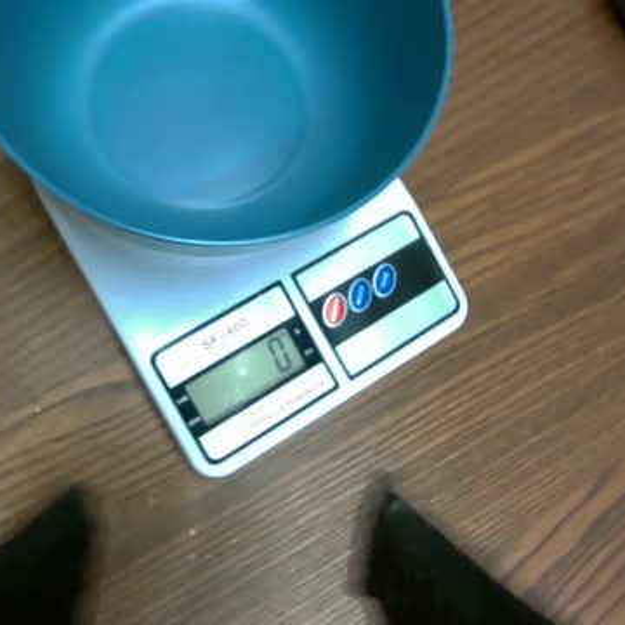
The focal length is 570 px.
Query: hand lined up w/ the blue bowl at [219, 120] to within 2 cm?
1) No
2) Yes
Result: 1
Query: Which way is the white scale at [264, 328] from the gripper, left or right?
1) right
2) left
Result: 1
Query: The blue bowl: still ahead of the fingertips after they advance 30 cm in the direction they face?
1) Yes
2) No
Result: 2
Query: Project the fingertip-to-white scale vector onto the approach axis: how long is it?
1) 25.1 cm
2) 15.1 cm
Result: 2
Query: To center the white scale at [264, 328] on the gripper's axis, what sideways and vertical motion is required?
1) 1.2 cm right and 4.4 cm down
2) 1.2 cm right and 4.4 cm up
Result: 1
